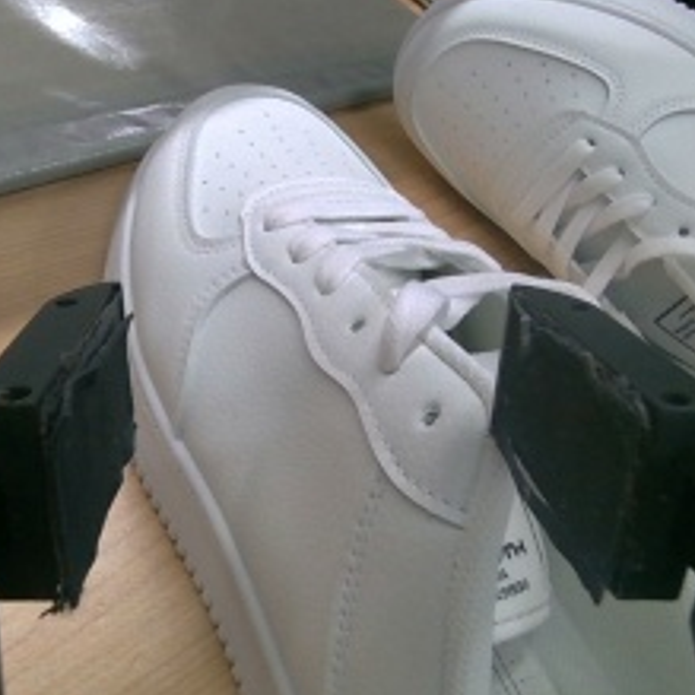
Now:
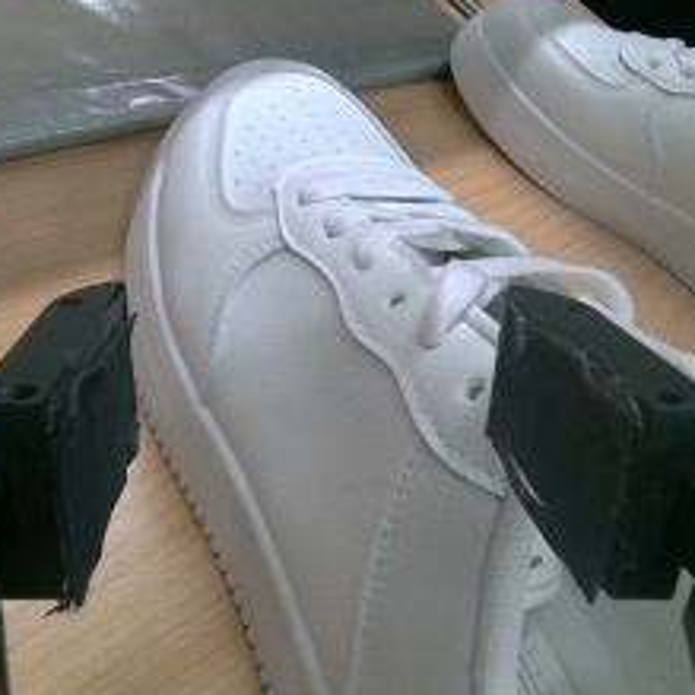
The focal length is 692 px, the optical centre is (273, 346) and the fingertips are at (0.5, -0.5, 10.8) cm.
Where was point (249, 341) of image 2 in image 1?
[217, 371]
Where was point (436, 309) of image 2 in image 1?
[393, 333]
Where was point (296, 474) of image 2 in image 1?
[267, 506]
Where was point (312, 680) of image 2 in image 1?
out of view
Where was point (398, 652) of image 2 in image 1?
[367, 690]
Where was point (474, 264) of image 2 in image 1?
[434, 285]
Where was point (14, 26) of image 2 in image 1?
out of view
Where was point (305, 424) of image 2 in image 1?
[274, 454]
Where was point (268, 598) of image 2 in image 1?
[247, 634]
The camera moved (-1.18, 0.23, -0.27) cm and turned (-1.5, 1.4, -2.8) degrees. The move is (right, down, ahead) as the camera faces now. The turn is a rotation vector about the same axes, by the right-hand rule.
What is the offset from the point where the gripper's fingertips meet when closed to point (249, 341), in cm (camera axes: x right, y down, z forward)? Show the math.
Same point in image 1: (217, 371)
Lens distortion: small
With the camera's turn undone = (217, 371) rotated by (1.5, -1.4, 2.8) degrees = (199, 350)
Shift in x = 199 - 249 = -50 px
Pixels from centre = 199 - 273 = -74 px
Depth = (focal length * move right - pixels from centre * move ahead) / shift = (692 * (-1.18) - (-74) * (-0.27)) / (-50) = (-816.56 - 19.98) / (-50) = -836.54 / (-50) = 16.7 cm
Right of the camera = (x - centre x) * depth / focal length = (249 - 273) * 16.7 / 692 = -0.6 cm
Down from the camera = (y - centre y) * depth / focal length = (341 - 346) * 16.7 / 692 = -0.1 cm
From the fingertips = (right, down, depth) - fingertips = (-0.6, -0.1, 16.7) - (0.5, -0.5, 10.8) = (-1.1, 0.4, 5.9) cm
Is that point where the fingertips would close? no
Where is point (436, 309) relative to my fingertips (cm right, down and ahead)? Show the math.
Same point in image 1: (393, 333)
Lens distortion: small
With the camera's turn undone = (393, 333) rotated by (1.5, -1.4, 2.8) degrees = (377, 320)
Shift in x = 377 - 436 = -59 px
Pixels from centre = 377 - 273 = 104 px
Depth = (focal length * move right - pixels from centre * move ahead) / shift = (692 * (-1.18) - 104 * (-0.27)) / (-59) = (-816.56 - (-28.08)) / (-59) = -788.48 / (-59) = 13.4 cm
Right of the camera = (x - centre x) * depth / focal length = (436 - 273) * 13.4 / 692 = 3.2 cm
Down from the camera = (y - centre y) * depth / focal length = (309 - 346) * 13.4 / 692 = -0.7 cm
From the fingertips = (right, down, depth) - fingertips = (3.2, -0.7, 13.4) - (0.5, -0.5, 10.8) = (2.7, -0.2, 2.6) cm
Is that point where the fingertips would close? no
